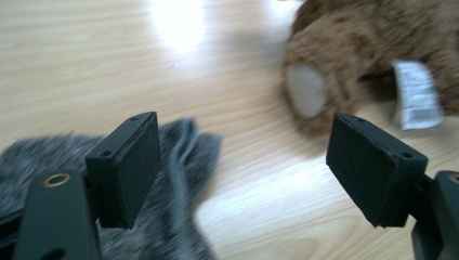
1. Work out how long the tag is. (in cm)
6.4 cm
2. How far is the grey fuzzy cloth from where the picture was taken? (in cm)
17.4 cm
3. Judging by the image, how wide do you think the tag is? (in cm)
3.4 cm
